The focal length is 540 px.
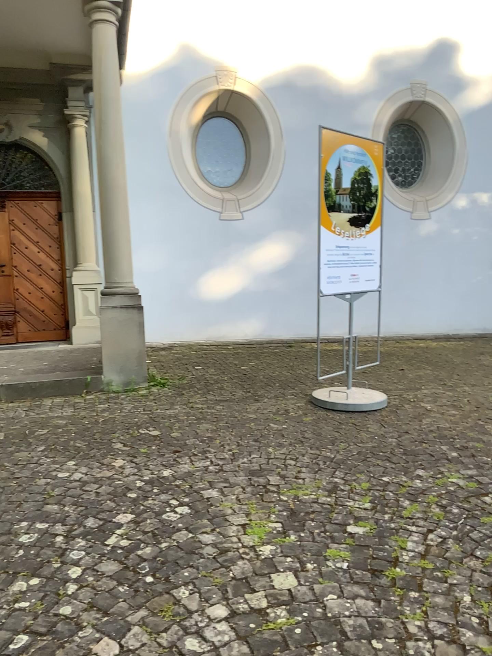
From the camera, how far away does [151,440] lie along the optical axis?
3684 mm

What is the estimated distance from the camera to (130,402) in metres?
4.66

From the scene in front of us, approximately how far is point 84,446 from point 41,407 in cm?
120

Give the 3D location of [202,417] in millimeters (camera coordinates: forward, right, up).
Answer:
(4199, -328, -748)

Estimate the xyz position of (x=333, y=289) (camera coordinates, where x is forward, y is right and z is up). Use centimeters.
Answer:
(465, 75, 27)

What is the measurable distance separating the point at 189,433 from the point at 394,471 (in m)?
1.43

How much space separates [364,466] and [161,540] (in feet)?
4.55

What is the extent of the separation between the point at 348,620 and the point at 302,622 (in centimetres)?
16

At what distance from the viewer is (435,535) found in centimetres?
244

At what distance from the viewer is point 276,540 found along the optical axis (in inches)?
94.6

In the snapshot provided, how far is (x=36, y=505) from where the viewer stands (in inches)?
107

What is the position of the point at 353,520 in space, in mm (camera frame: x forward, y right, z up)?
(2590, 518, -950)

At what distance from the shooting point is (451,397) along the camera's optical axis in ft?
15.5

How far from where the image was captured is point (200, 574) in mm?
2156

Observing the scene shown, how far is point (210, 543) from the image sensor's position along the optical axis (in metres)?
2.38

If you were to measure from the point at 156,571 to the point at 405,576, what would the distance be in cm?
99

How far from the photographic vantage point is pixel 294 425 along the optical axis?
4016 mm
